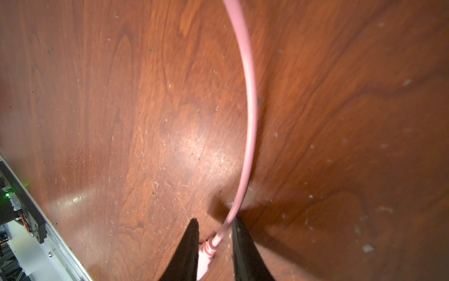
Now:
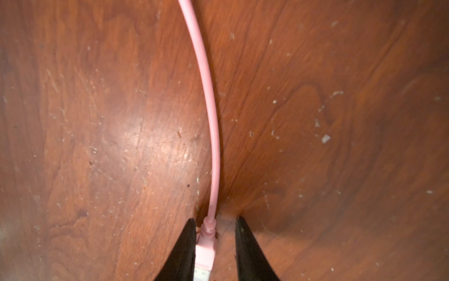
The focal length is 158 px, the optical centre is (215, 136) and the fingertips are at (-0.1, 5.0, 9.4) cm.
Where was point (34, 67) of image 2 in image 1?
[132, 123]
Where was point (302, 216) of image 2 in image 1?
out of view
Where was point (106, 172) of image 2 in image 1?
[162, 203]
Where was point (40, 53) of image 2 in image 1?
[137, 116]
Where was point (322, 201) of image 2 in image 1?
out of view
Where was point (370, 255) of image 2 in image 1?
out of view
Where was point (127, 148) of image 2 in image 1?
[179, 192]
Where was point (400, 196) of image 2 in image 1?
out of view
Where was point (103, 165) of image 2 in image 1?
[161, 197]
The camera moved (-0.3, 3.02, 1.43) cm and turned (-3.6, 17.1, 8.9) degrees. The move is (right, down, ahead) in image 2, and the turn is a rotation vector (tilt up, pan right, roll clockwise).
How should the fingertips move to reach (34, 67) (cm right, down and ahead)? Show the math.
Same point in image 1: (132, 123)
Lens distortion: small
Corrected for the turn = (132, 123) rotated by (3.6, -17.1, -8.9) degrees = (55, 129)
Parallax in y = 129 - 67 = 62 px
Pixels from centre = 129 - 136 = -7 px
Depth = (focal length × move down - pixels from centre × move ahead) / parallax = (158 × 3.02 - (-7) × 1.43) / 62 = (477.16 - (-10.01)) / 62 = 487.17 / 62 = 7.9 cm
Right of the camera ≈ -9.1 cm
Down from the camera ≈ -3.2 cm
From the fingertips = (right, down, depth) - fingertips = (-9.1, -3.2, 7.9) - (-0.1, 5.0, 9.4) = (-9.0, -8.2, -1.5) cm
Would the fingertips close on that exact spot? no
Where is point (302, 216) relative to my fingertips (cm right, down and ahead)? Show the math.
Same point in image 1: out of view, so can't triangulate
Depth ≈ 8.7 cm
Right of the camera ≈ 4.8 cm
Down from the camera ≈ 4.1 cm
From the fingertips = (right, down, depth) - fingertips = (4.8, 4.1, 8.7) - (-0.1, 5.0, 9.4) = (4.9, -0.9, -0.7) cm
Would the fingertips close on that exact spot? maybe
